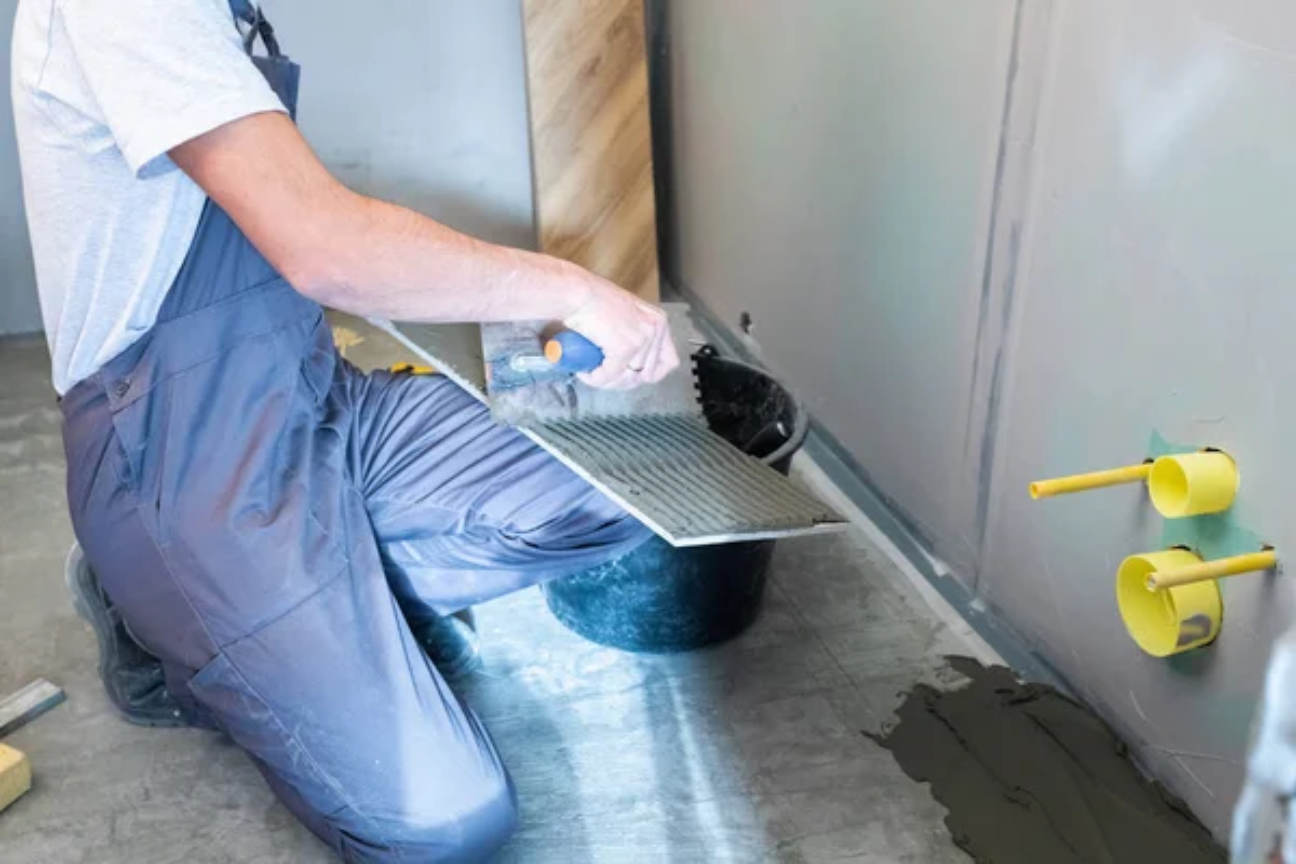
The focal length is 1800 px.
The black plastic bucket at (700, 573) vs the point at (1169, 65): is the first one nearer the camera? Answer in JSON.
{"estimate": false}
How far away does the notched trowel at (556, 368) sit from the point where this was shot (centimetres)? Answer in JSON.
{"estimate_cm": 193.8}
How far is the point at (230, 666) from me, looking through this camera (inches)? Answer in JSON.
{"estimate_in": 74.4}
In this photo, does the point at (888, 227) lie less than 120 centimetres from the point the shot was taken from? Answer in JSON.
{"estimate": false}
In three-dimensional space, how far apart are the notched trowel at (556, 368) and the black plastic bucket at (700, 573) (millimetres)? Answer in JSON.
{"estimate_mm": 383}
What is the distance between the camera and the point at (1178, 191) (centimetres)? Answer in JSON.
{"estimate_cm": 181.1}
